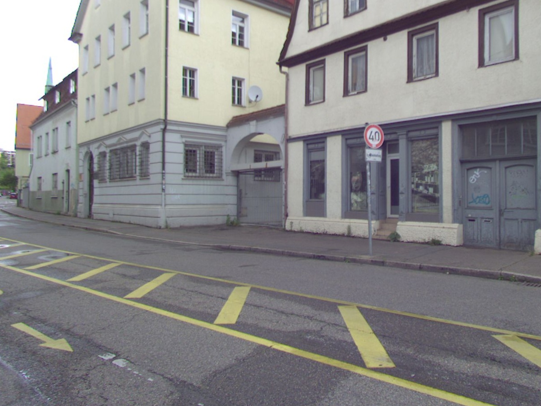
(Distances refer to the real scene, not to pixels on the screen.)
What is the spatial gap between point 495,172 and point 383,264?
4237 mm

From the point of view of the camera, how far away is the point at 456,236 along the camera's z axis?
11.9 metres

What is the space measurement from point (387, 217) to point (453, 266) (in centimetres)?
543

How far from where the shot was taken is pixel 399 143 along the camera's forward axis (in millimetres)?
13457

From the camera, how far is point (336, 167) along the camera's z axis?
15.5m

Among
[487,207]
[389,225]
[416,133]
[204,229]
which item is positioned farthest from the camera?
[204,229]

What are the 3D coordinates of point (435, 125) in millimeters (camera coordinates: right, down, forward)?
(4805, -2198, 12502)

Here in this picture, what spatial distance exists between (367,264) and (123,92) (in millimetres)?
16714

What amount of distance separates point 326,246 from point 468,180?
4.37 meters

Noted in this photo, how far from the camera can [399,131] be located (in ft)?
44.0

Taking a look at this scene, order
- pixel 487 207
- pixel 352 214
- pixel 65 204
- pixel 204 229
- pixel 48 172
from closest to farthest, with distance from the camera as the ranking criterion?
1. pixel 487 207
2. pixel 352 214
3. pixel 204 229
4. pixel 65 204
5. pixel 48 172

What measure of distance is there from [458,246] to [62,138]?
92.8ft

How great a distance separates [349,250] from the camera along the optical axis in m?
12.0

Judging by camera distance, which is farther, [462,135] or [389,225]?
[389,225]

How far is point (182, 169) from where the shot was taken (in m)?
20.0

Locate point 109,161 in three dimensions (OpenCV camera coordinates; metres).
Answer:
(-8.43, -2.14, 24.29)

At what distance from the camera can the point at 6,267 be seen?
971cm

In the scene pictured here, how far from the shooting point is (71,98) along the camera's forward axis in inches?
1204

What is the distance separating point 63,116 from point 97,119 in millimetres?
8008

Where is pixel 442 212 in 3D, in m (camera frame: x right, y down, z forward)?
(4.91, 0.28, 12.38)

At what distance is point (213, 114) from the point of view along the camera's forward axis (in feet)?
67.9

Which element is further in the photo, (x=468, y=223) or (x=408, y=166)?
(x=408, y=166)

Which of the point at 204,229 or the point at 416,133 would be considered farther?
the point at 204,229
